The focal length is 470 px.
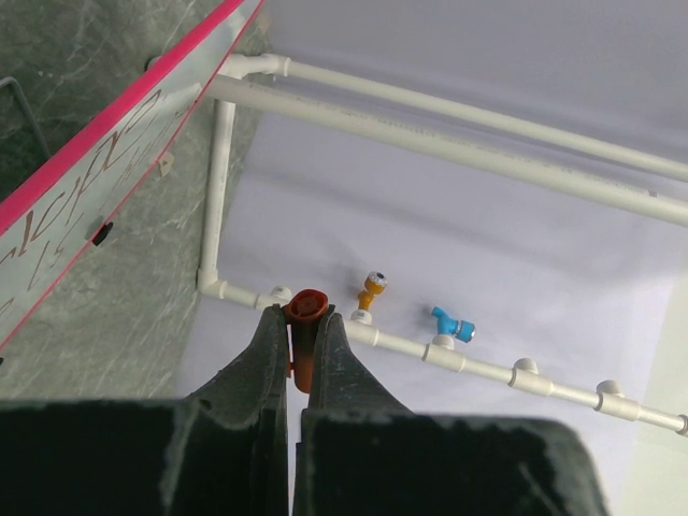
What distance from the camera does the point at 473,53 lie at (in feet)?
2.400

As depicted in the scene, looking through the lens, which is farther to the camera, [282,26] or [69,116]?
[282,26]

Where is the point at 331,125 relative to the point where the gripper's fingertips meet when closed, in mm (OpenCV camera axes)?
(-2, -155, 330)

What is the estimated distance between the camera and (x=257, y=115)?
2.940 feet

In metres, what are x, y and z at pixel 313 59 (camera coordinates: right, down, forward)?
(-0.058, -0.371, 0.866)

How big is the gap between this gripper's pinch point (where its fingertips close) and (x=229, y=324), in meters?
0.775

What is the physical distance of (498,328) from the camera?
91.7cm

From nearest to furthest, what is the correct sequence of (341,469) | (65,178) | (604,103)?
(341,469), (65,178), (604,103)

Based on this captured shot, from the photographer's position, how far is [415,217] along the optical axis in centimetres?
93.5

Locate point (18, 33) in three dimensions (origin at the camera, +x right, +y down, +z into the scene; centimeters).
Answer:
(-23.4, -16.1, 32.4)

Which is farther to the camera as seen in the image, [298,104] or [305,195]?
[305,195]

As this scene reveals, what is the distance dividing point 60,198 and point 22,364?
0.322 meters

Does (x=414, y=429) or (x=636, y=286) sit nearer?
(x=414, y=429)

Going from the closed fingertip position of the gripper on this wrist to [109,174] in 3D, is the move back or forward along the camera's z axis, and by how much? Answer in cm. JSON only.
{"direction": "forward", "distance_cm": 11.1}

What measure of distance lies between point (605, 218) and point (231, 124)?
0.739 meters

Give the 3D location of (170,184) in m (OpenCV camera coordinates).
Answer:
(-0.233, -0.099, 0.614)

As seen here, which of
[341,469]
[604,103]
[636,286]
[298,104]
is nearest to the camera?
[341,469]

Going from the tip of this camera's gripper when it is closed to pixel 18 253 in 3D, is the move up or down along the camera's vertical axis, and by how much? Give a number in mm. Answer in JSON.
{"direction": "up", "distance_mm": 20}

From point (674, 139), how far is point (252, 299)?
774 mm

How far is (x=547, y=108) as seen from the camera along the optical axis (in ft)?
2.678

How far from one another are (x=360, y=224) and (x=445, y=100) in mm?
278

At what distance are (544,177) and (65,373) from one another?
21.24 inches

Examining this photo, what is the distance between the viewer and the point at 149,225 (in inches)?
23.23

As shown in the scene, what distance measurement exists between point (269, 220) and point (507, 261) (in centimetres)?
48.1

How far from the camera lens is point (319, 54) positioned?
0.847 m

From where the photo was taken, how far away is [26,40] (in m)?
0.332

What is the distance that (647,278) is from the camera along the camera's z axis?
3.047 ft
